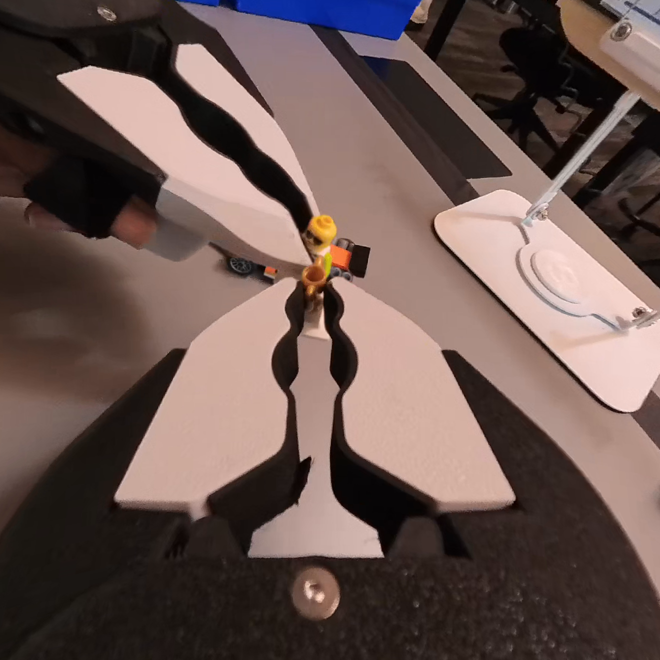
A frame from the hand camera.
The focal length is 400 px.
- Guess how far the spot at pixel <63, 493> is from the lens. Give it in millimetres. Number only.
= 64
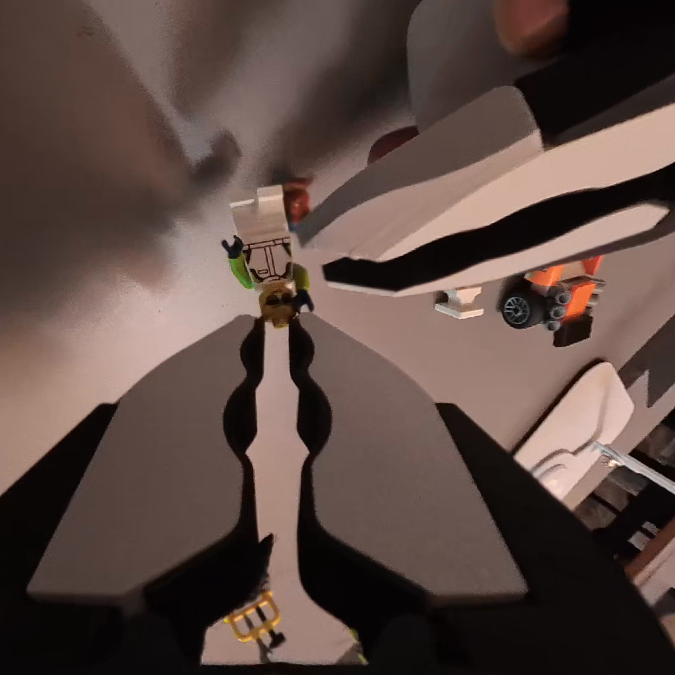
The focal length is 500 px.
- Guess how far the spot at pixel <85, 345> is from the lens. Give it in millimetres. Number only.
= 152
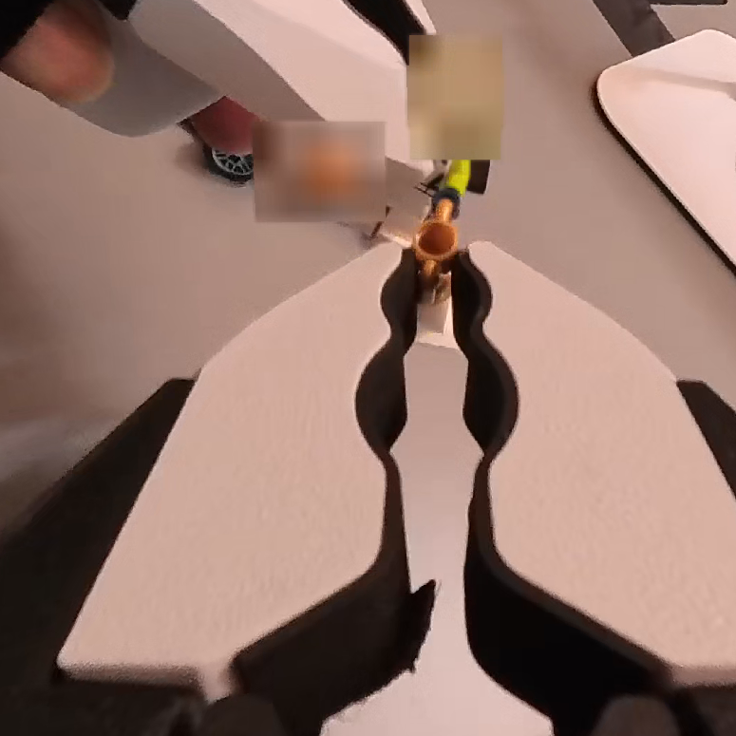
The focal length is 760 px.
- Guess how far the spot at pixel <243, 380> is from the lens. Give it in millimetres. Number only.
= 98
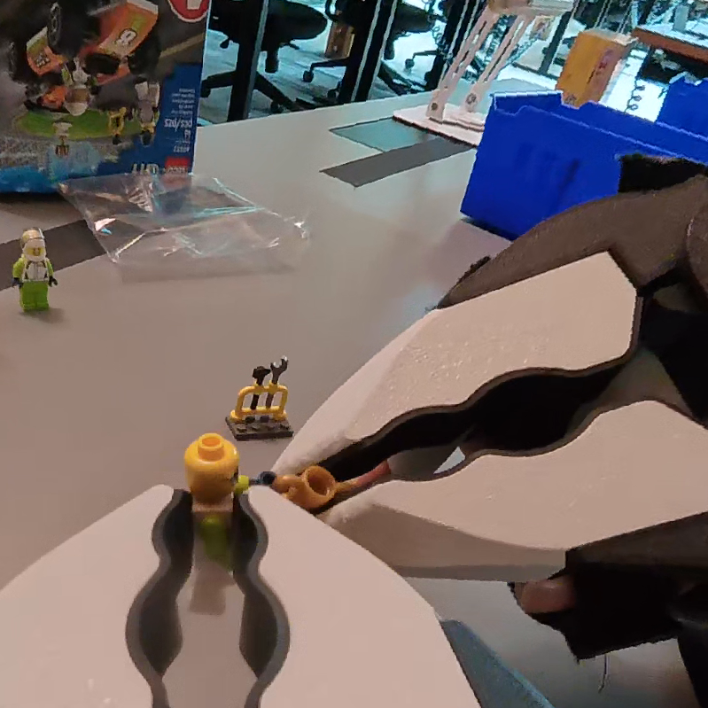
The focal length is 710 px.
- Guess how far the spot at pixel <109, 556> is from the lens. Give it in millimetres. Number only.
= 97
